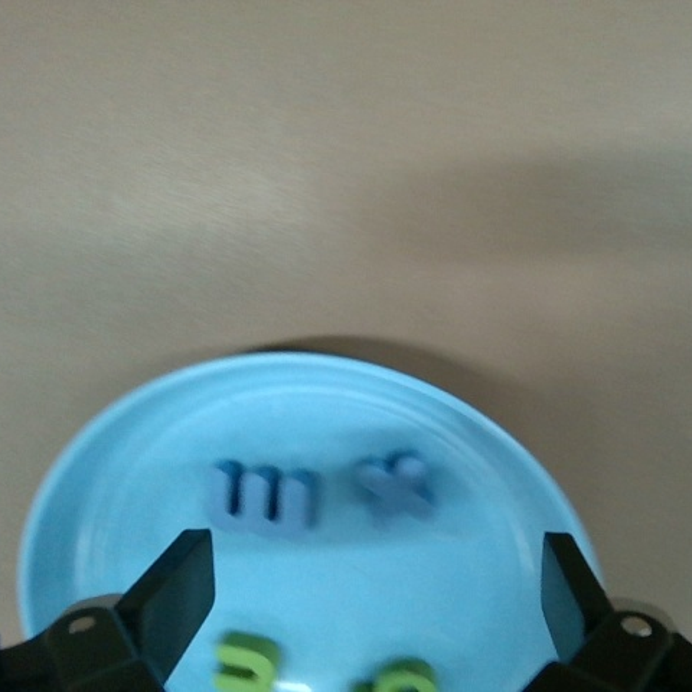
Say how far the tool tip is from the blue plate at pixel (105, 476). In cm, please. Round it. Answer: 10 centimetres
